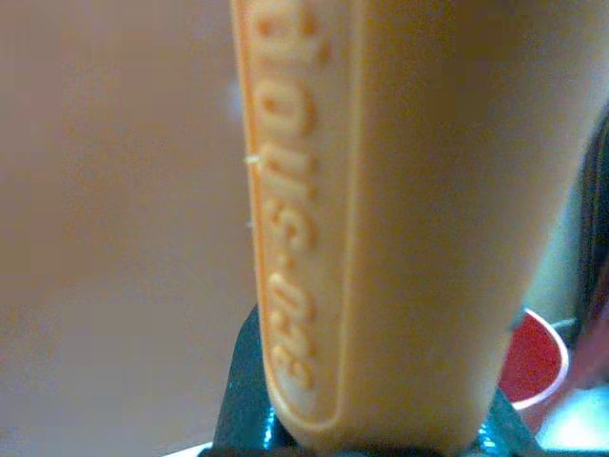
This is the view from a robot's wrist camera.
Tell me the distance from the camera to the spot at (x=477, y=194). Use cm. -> The spot at (x=477, y=194) has a depth from the camera of 5 cm.
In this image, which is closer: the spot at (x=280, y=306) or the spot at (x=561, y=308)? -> Between the spot at (x=280, y=306) and the spot at (x=561, y=308), the one closer to the camera is the spot at (x=280, y=306).
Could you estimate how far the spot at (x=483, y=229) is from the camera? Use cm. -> From the lens, the spot at (x=483, y=229) is about 5 cm away.
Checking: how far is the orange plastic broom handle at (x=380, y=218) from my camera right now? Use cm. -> In this image, the depth of the orange plastic broom handle at (x=380, y=218) is roughly 5 cm.
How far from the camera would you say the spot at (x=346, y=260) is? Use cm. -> The camera's distance to the spot at (x=346, y=260) comes out to 6 cm.
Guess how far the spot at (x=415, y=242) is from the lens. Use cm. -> From where the picture was taken, the spot at (x=415, y=242) is about 5 cm away.
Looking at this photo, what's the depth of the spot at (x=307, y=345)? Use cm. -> The spot at (x=307, y=345) sits 6 cm from the camera.
